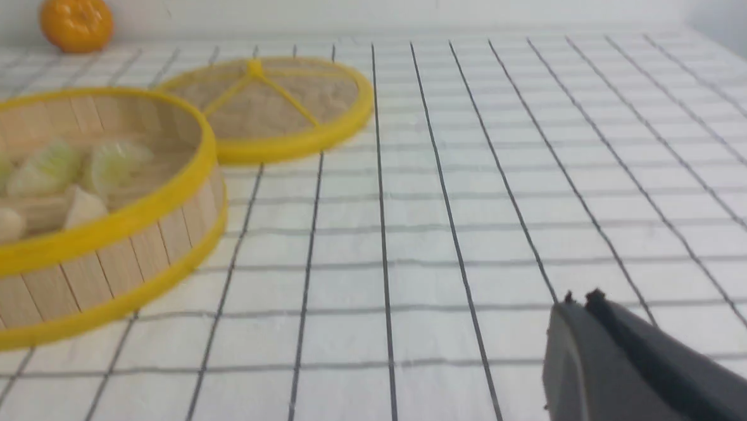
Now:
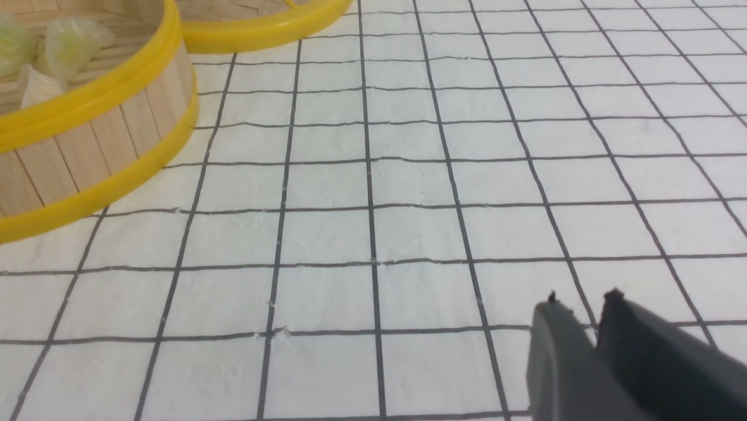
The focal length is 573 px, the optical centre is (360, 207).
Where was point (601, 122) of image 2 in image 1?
[607, 228]
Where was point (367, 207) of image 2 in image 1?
[384, 307]
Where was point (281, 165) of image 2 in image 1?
[303, 268]
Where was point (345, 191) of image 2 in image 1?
[363, 292]
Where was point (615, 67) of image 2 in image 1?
[619, 176]
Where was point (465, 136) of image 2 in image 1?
[477, 240]
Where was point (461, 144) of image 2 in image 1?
[473, 248]
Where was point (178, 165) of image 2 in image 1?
[206, 269]
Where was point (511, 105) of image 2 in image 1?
[520, 210]
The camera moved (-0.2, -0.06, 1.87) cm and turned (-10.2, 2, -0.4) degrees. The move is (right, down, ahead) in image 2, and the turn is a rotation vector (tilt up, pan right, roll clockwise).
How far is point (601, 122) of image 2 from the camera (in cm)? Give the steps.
Match in image 1: (607, 228)
Lens distortion: small
Corrected for the turn = (607, 228) rotated by (10.2, -2, 0.4) degrees = (586, 128)
Shift in x = 586 − 601 = -15 px
Pixels from centre = 586 − 360 = 226 px
Depth = (focal length × move right − pixels from centre × move ahead) ÷ shift = (573 × (-0.2) − 226 × 1.87) ÷ (-15) = (-114.6 − 422.62) ÷ (-15) = -537.22 ÷ (-15) = 35.8 cm
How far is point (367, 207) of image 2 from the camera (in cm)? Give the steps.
Match in image 1: (384, 307)
Lens distortion: small
Corrected for the turn = (384, 307) rotated by (10.2, -2, 0.4) degrees = (363, 204)
Shift in x = 363 − 367 = -4 px, too small to triangulate
Depth by eye ≈ 30.6 cm
